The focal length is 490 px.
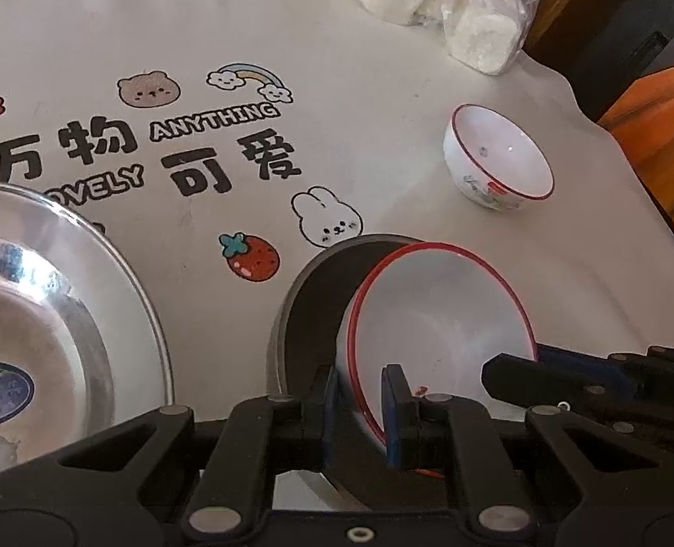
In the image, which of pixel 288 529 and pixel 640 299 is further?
pixel 640 299

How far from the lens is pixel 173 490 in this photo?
7.8cm

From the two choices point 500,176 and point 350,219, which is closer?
point 350,219

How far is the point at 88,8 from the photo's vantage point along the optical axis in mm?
279

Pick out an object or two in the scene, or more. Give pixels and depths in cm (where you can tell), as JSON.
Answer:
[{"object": "dark grey shallow dish", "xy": [306, 319], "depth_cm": 17.0}, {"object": "white printed mat", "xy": [224, 80], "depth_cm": 29.5}, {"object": "small white bowl", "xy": [498, 163]}]

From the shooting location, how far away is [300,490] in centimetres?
18.3

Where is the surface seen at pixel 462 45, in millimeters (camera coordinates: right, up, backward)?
(120, 220, -430)

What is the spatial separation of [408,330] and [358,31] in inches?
12.47

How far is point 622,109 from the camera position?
690 mm

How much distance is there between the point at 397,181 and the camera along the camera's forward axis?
309 millimetres

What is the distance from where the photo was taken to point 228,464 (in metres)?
0.076

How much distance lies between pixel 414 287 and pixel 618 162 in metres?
0.435

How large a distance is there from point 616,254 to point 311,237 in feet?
0.932

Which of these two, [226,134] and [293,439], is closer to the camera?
[293,439]

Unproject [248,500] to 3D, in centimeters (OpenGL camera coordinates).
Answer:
(-1.3, -3.3, -6.5)

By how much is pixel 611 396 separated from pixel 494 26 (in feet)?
1.227

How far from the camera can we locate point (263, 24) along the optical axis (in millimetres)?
348

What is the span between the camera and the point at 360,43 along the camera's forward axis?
0.391 m
